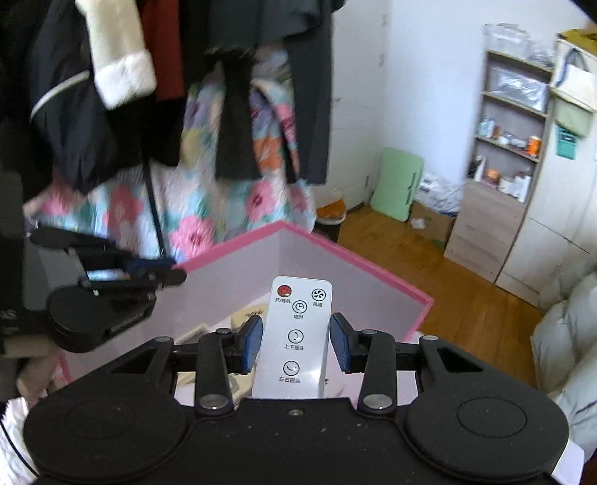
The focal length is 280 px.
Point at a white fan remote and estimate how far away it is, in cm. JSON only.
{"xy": [293, 354], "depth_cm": 12.1}
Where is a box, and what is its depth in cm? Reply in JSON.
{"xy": [428, 223], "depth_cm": 202.2}
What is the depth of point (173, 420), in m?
0.048
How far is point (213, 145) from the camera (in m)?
0.857
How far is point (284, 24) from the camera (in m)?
0.648
